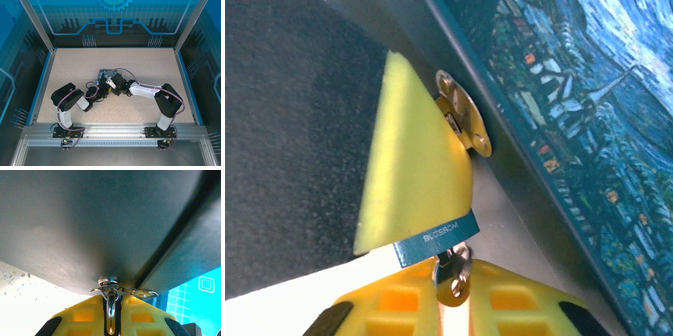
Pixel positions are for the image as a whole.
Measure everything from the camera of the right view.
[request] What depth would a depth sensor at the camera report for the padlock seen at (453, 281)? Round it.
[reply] approximately 8 cm
